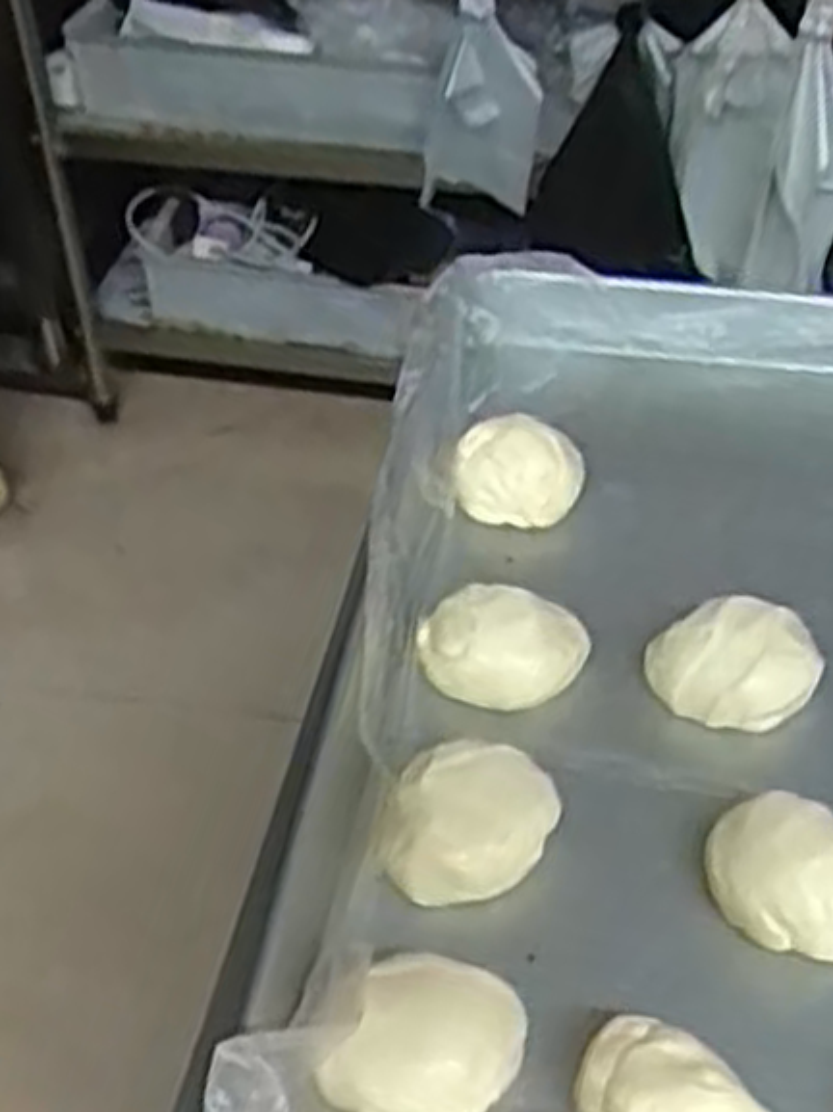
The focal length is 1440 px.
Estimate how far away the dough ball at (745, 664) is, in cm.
70.5
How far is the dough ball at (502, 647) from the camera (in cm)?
70.4
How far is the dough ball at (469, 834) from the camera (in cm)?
63.4
